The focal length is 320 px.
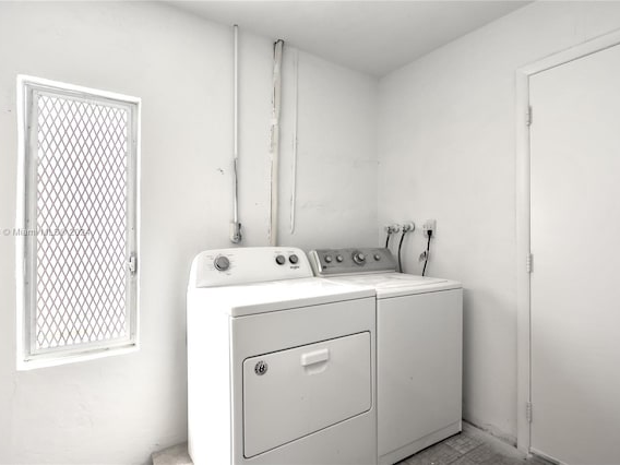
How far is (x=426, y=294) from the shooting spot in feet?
5.54

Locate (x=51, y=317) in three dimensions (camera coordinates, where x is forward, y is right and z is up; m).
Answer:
(1.42, -1.19, -0.39)

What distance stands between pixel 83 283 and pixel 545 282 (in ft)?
7.47

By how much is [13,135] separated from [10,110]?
4.1 inches

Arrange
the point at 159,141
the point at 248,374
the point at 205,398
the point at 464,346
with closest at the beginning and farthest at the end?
1. the point at 248,374
2. the point at 205,398
3. the point at 159,141
4. the point at 464,346

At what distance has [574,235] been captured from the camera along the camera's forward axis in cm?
155

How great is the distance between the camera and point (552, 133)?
1621mm

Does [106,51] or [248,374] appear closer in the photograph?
[248,374]

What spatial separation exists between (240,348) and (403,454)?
1099mm

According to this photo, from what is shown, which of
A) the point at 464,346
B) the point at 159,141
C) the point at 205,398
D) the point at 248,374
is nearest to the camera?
the point at 248,374

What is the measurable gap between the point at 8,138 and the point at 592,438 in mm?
2890

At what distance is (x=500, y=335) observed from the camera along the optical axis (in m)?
1.82

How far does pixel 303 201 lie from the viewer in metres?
2.19

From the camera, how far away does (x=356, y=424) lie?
1426 millimetres

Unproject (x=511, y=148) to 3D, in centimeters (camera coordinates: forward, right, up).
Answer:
(178, 110, 46)

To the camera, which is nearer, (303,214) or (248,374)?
(248,374)

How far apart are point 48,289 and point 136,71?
1.14 meters

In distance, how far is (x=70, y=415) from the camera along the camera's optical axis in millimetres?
1400

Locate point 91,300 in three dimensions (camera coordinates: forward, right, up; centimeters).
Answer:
(151, -107, -33)

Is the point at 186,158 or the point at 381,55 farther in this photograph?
the point at 381,55

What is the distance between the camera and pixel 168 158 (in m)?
1.66

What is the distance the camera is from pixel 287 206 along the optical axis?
2115 millimetres

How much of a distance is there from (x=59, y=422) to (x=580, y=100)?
9.18 feet
